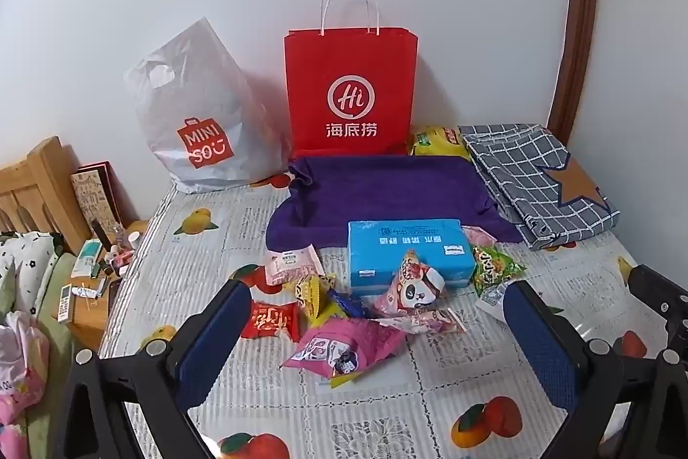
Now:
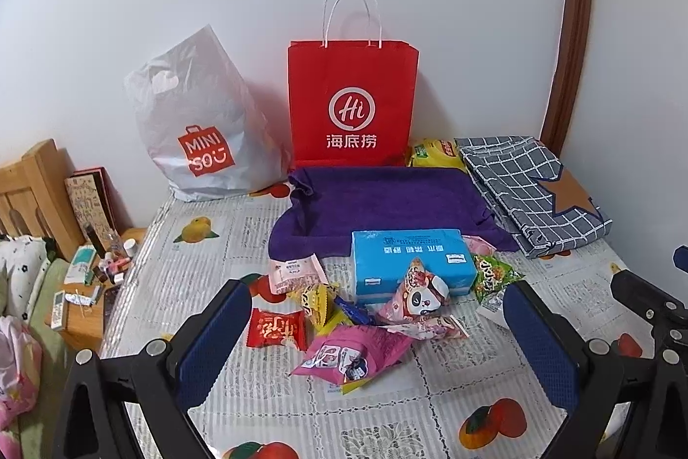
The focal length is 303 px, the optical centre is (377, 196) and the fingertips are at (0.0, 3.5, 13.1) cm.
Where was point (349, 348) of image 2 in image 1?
[338, 342]
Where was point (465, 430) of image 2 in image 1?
[458, 428]
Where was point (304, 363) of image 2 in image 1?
[294, 355]
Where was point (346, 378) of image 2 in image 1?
[335, 371]
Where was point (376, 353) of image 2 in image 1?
[366, 347]
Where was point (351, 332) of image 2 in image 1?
[342, 325]
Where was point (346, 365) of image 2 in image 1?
[335, 358]
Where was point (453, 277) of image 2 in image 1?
[450, 269]
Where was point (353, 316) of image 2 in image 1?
[346, 308]
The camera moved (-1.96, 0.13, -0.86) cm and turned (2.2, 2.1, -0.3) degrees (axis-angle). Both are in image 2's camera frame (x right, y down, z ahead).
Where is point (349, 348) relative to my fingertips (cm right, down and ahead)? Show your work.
Same point in image 1: (338, 342)
Lens distortion: large, but it has little effect on this depth
With the camera's turn undone = (338, 342) rotated by (-2.2, -2.1, 0.3) degrees = (325, 357)
Shift in x = 325 - 349 = -24 px
Pixels from centre = 325 - 377 = -52 px
Depth = (focal length · move right - pixels from centre · move ahead) / shift = (303 · (-1.96) - (-52) · (-0.86)) / (-24) = (-593.88 - 44.72) / (-24) = -638.6 / (-24) = 26.6 cm
Right of the camera ≈ -2.8 cm
Down from the camera ≈ 14.8 cm
Offset = (right, down, depth) - fingertips = (-2.8, 14.8, 26.6) - (0.0, 3.5, 13.1) = (-2.8, 11.3, 13.5) cm
Between the fingers? no
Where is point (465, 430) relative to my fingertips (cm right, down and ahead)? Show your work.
Same point in image 1: (458, 428)
Lens distortion: too large to triangulate
Depth ≈ 23.6 cm
Right of the camera ≈ 9.2 cm
Down from the camera ≈ 24.6 cm
Offset = (right, down, depth) - fingertips = (9.2, 24.6, 23.6) - (0.0, 3.5, 13.1) = (9.2, 21.1, 10.5) cm
Between the fingers? no
